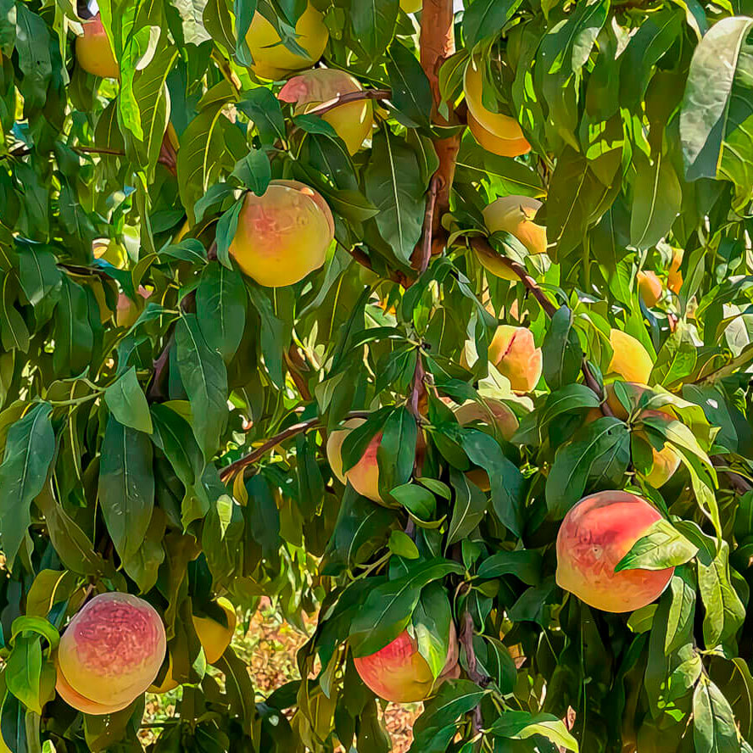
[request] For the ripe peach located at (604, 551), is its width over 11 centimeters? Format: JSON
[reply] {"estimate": false}
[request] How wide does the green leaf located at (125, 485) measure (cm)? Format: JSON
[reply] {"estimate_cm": 3.6}
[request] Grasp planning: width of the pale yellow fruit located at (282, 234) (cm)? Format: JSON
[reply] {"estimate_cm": 7.3}
